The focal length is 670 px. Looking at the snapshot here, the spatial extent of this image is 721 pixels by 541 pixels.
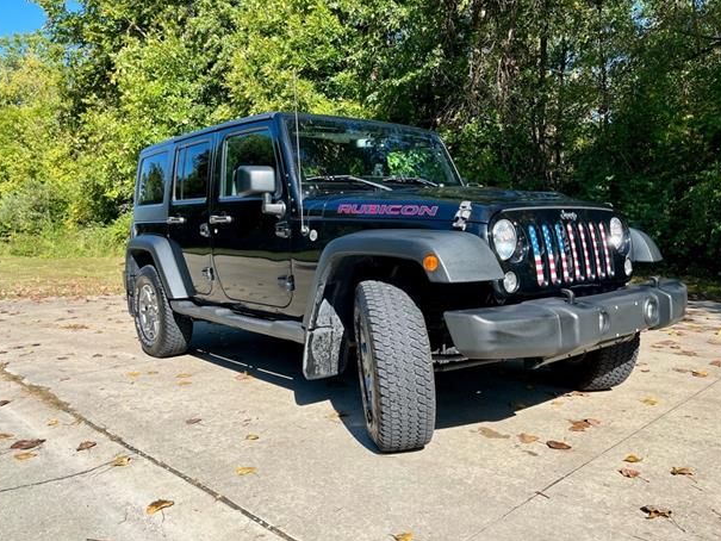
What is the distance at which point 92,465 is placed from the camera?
3544 mm

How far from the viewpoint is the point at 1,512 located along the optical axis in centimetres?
304

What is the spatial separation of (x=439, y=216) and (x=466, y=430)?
4.26ft

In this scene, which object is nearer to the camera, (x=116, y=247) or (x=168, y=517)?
(x=168, y=517)

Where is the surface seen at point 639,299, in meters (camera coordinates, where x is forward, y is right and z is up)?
(3.57, 1.50, -0.16)

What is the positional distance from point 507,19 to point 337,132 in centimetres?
766

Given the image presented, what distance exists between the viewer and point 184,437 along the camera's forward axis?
3902mm

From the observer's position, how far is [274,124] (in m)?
4.52

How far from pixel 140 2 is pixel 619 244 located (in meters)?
18.7

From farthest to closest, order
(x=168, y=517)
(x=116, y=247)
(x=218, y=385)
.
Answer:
(x=116, y=247) → (x=218, y=385) → (x=168, y=517)

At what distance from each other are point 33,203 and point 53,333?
1723 cm

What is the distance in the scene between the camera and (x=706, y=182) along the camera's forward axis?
31.9ft

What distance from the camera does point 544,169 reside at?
12.0 m

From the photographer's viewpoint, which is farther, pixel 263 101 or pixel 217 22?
pixel 217 22

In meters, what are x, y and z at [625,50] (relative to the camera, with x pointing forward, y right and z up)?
(10.91, 4.33, 3.60)

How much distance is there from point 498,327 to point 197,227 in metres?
3.17

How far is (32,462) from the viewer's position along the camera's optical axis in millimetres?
3626

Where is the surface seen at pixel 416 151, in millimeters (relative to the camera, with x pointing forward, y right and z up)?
(5069, 426, 901)

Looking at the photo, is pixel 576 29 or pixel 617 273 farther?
pixel 576 29

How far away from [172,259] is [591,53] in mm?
8272

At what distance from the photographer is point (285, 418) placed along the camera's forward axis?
13.7 ft

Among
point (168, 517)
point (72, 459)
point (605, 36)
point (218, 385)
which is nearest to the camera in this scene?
point (168, 517)

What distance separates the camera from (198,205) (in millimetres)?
5386
